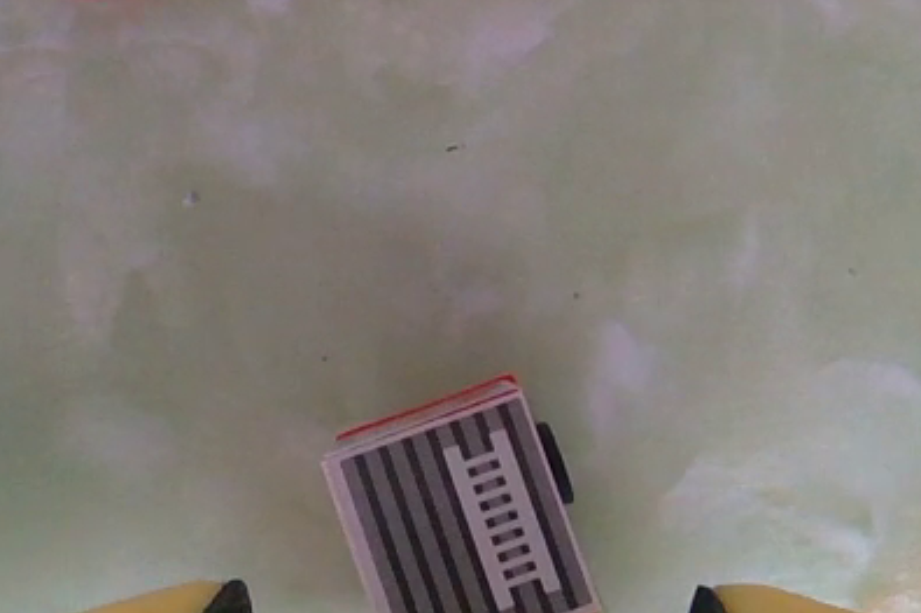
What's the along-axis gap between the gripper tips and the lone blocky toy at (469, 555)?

Estimated 1.1 centimeters.

